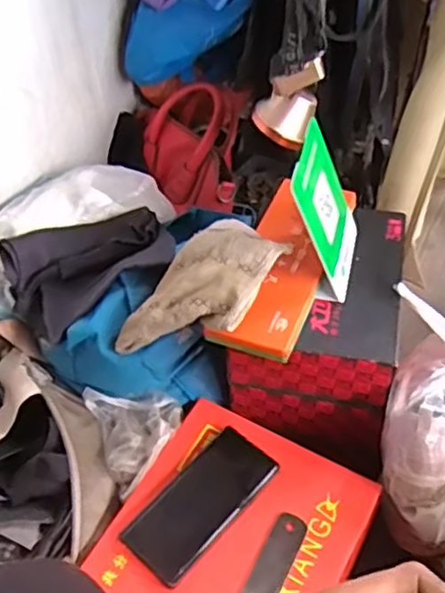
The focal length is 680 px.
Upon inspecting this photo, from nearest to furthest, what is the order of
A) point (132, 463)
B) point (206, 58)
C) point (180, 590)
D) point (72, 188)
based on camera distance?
point (180, 590), point (132, 463), point (72, 188), point (206, 58)

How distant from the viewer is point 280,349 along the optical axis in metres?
0.640

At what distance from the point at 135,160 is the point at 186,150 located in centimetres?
11.6

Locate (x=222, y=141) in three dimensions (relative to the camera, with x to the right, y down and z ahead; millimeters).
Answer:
(-1, -220, 959)

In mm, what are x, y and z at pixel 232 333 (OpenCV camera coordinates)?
(9, 35, 639)

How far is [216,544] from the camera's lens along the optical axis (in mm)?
650

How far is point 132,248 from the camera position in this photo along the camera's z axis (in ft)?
2.503

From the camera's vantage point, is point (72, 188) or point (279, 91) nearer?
point (279, 91)

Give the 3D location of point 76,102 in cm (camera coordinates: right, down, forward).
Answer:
(-19.9, -26.3, 91.0)

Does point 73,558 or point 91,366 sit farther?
point 91,366

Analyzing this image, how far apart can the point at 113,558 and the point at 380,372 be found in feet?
1.024

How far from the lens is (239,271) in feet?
2.105

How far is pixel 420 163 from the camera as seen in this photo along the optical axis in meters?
0.776

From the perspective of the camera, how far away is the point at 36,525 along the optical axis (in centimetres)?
66.3

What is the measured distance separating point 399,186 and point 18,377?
0.490 metres

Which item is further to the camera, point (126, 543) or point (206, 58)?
point (206, 58)

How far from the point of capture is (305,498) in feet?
2.210

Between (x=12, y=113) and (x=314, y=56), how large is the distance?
377 millimetres

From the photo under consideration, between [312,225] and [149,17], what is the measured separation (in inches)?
16.48

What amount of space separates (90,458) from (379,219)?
1.343 ft

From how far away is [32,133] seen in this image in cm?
87.0

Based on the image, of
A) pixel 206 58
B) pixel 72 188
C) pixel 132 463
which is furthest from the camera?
pixel 206 58

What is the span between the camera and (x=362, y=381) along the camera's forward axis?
67.8 centimetres
